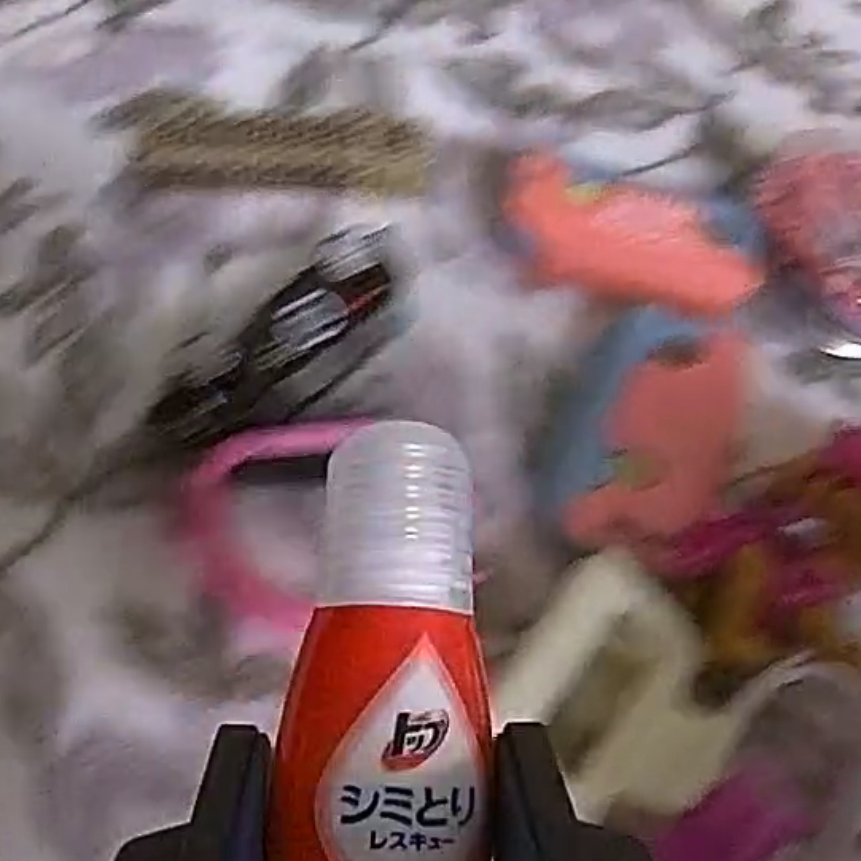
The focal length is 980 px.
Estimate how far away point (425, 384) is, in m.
0.25
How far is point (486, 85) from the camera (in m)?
0.29
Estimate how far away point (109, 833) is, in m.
0.20
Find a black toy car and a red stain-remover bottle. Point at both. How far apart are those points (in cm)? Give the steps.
Black toy car: at (335, 311), depth ~ 22.3 cm
Red stain-remover bottle: at (377, 799), depth ~ 10.3 cm
Offset across the image ~ 7.7 cm
Depth offset = 22.3 - 10.3 = 12.0 cm
Total distance = sqrt(offset across the image**2 + depth offset**2) = sqrt(7.7**2 + 12.0**2) = 14.3 cm
